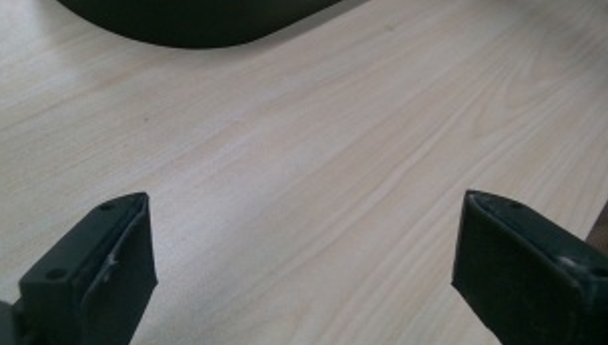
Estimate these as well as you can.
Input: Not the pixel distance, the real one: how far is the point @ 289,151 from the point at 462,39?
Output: 16.1 cm
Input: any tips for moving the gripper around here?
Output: keep the fingers clear of the surface
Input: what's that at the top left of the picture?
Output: it's the lower part of something black with a curved edge, mostly out of view.
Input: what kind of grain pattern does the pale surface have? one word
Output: wood
